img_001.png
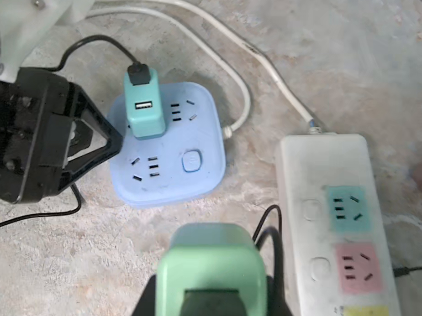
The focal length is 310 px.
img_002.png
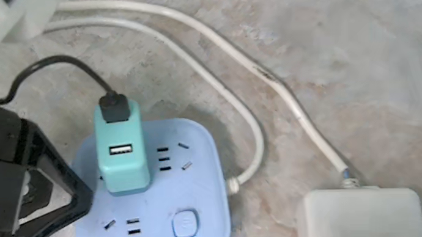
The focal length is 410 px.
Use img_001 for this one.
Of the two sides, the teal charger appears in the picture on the left.
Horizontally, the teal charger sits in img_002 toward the left.
